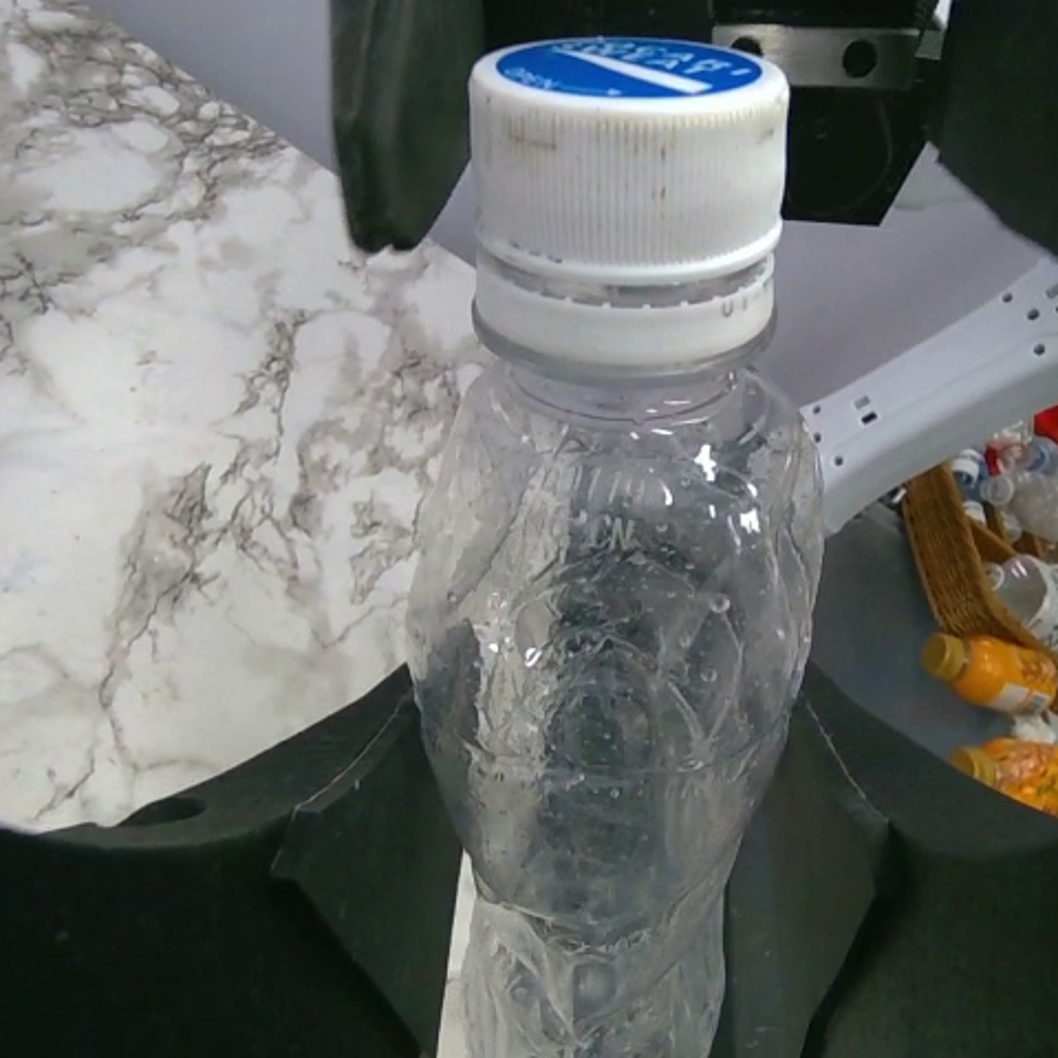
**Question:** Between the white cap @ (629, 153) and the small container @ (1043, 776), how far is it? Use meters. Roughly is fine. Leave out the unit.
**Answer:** 0.76

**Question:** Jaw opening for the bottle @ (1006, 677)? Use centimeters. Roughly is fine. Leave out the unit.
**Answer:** 6

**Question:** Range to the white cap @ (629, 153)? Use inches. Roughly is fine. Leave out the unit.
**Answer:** 3

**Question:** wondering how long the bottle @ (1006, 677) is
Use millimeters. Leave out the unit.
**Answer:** 131

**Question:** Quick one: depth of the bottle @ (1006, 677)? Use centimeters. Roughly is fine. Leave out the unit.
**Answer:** 78

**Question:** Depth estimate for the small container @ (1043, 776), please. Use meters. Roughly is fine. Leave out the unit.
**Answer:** 0.72

